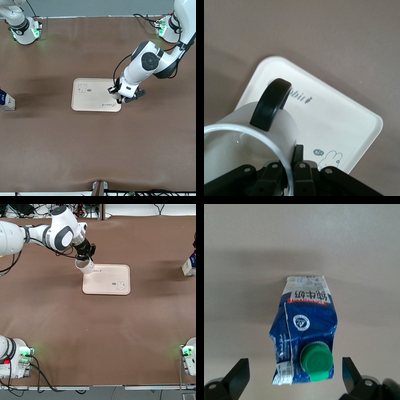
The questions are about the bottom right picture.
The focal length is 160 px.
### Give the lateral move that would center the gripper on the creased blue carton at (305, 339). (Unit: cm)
1.0 cm right, roughly.

